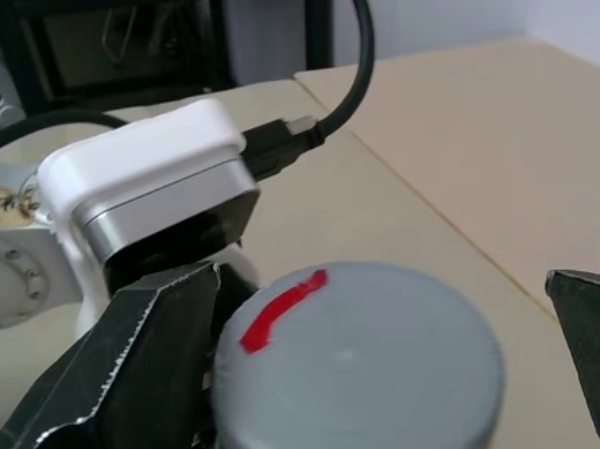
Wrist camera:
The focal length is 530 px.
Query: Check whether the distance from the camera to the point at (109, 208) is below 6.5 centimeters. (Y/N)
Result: N
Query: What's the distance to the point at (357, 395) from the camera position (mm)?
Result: The depth is 76 millimeters.
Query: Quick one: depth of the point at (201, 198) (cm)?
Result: 12.7 centimeters or so.
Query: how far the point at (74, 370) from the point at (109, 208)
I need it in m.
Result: That's roughly 0.064 meters.
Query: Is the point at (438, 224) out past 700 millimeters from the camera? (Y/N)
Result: N
